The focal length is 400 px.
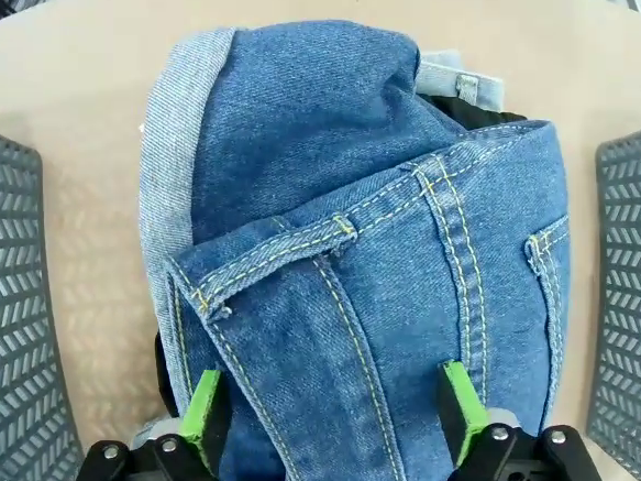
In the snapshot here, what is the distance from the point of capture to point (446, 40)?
0.26 metres

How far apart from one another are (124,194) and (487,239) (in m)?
0.22

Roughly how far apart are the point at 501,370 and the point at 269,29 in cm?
15.8

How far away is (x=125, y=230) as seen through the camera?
24.5 cm

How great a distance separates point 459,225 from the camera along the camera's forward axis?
13.2 cm

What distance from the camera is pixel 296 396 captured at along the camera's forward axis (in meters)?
0.13

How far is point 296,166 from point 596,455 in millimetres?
408

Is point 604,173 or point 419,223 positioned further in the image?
point 604,173

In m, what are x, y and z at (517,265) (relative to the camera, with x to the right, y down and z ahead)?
(0.075, 0.009, 0.138)

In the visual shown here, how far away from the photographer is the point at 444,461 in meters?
0.15

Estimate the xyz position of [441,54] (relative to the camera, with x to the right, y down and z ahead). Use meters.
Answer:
(0.079, -0.122, 0.233)

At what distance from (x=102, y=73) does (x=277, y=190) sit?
0.20 meters

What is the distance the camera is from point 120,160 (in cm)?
24.3

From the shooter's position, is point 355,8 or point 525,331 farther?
point 355,8

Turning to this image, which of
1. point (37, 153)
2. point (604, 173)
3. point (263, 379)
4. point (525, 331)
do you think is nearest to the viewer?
point (263, 379)

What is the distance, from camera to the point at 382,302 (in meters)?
0.13

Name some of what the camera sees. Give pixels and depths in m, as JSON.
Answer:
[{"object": "folded denim garment", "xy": [390, 259], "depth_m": 0.129}]

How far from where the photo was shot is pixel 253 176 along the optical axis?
14.6cm
